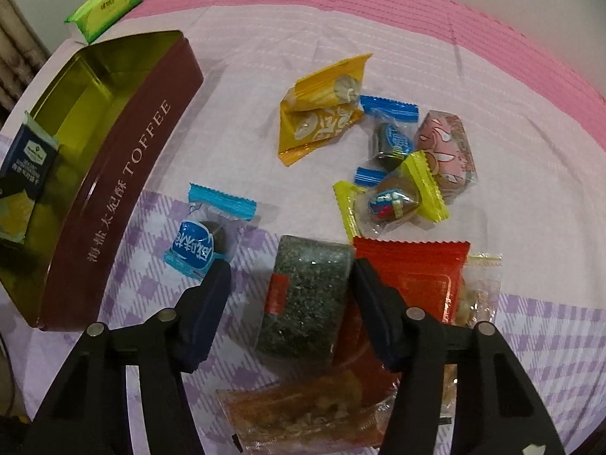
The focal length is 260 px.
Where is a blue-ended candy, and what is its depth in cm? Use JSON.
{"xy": [204, 235], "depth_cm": 12.4}
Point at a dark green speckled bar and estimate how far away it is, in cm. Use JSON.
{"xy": [307, 298], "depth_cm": 10.9}
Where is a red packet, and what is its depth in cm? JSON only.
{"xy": [422, 277], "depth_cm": 10.5}
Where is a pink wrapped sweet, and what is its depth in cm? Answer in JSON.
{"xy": [445, 147], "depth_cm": 12.7}
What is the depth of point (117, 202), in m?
0.141
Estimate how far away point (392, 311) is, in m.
0.075
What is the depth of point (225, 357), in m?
0.120
